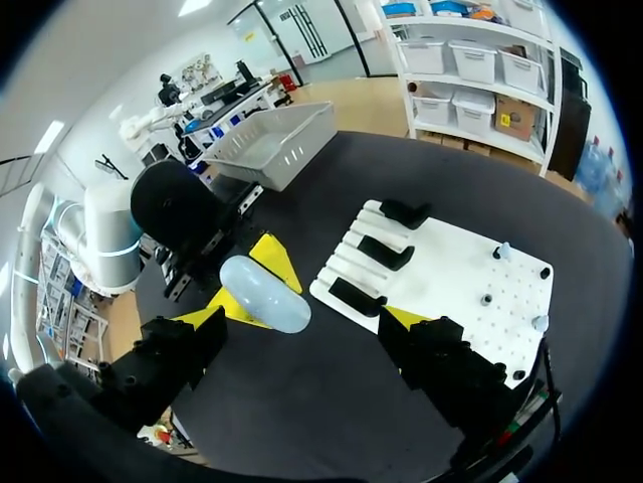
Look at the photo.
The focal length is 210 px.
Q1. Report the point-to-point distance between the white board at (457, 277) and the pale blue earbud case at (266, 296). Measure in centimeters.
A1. 20.4 cm

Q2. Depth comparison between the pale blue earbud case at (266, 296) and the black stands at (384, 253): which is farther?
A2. The black stands

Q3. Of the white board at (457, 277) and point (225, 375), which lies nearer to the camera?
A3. The white board at (457, 277)

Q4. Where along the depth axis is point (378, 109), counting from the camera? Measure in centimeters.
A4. 195.9 cm

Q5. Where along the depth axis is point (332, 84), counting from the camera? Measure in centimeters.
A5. 306.0 cm

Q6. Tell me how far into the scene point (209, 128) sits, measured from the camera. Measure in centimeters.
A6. 136.7 cm

